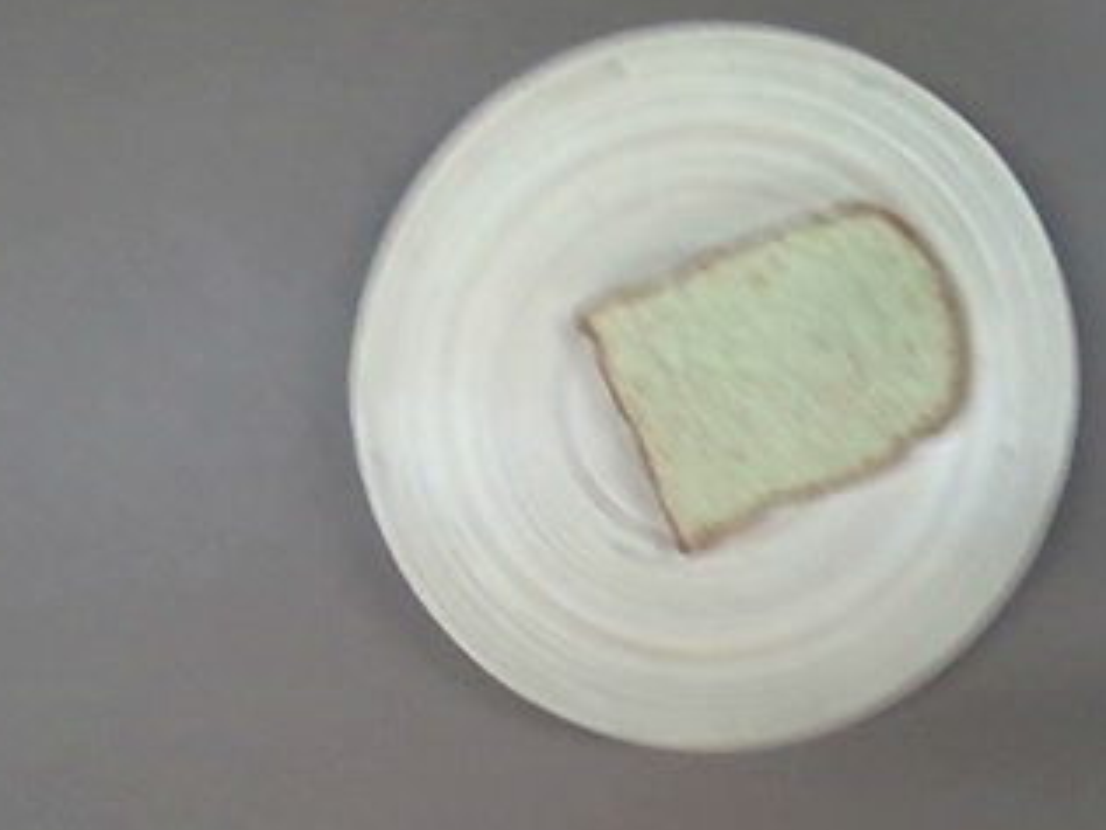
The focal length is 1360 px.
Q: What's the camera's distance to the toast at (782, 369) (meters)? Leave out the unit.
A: 0.577
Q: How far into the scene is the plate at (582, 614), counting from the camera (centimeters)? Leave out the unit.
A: 61.6
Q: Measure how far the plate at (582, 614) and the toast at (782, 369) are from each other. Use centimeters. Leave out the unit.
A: 13.9
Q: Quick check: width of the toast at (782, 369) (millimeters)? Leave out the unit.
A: 146
